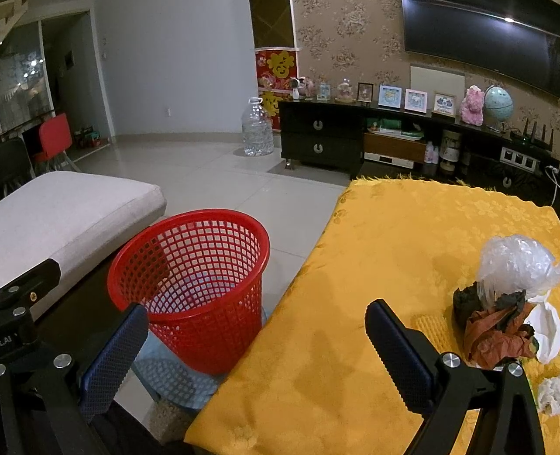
[request] Give a pixel on the yellow cloth, and its distance along the optical axis in metres. Answer "null" if you can't see it.
[reply] (x=412, y=257), 0.38 m
[request] Is pixel (x=142, y=254) nearer to the camera than pixel (x=263, y=60), or the other way round?
[reply] Pixel (x=142, y=254)
[request] Distance of pixel (x=288, y=249) from the lens?
[reply] Approx. 1.05 m
[request] What's the z-distance of the black TV cabinet @ (x=390, y=143) from the camera? Answer "null" if you can't see it.
[reply] Approx. 1.35 m
